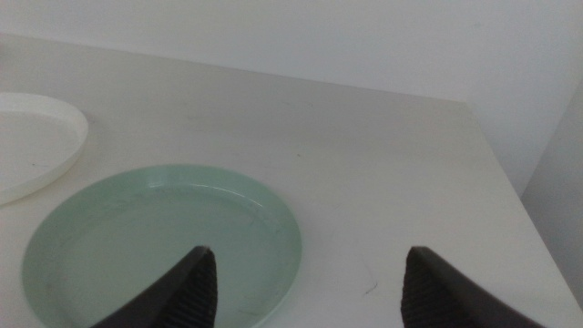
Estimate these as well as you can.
(1) Give the depth of the spot at pixel [547, 128] relative to the camera.
[a] 30.4 centimeters
[b] 6.9 centimeters
[c] 63.9 centimeters
[d] 14.5 centimeters
Solution: c
(2) From where the camera sits, does the spot at pixel [408, 135] lie nearer than the spot at pixel [71, 16]?
[a] No
[b] Yes
Solution: b
(3) Quick sanity check: the spot at pixel [536, 262] more than 27 centimeters out from the camera?
[a] No
[b] Yes
Solution: b
